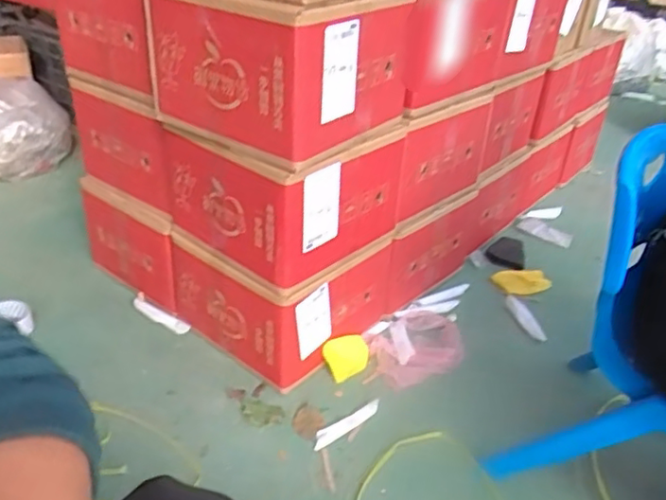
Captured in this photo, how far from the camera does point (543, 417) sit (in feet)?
3.436

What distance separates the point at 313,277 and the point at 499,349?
1.443 ft

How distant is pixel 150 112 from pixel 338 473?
2.168ft

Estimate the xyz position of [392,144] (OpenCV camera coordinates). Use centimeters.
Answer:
(9.9, -17.6, 104.6)

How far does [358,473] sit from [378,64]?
2.059 ft

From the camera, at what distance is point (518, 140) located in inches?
58.74

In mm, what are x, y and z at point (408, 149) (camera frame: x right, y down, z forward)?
(131, -176, 1093)

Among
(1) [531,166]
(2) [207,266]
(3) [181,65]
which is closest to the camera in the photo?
(3) [181,65]

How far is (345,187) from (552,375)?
1.812 ft

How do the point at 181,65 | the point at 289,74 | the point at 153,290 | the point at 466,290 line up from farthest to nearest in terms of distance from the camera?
the point at 466,290 > the point at 153,290 > the point at 181,65 > the point at 289,74

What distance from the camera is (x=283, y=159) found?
33.80 inches

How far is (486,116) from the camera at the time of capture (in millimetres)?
1281

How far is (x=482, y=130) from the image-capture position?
129.5 centimetres

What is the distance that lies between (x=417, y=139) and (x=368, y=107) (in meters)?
0.191

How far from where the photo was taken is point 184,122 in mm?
971

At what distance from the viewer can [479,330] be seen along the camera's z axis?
1.268m

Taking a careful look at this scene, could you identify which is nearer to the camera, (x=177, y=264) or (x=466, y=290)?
(x=177, y=264)

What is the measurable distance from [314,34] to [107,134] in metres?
0.567

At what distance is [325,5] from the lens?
2.627 feet

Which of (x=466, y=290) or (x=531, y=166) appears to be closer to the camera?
(x=466, y=290)

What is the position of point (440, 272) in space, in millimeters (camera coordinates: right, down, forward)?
(236, 49, 1377)

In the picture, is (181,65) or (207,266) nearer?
(181,65)

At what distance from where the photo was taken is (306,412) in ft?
3.490
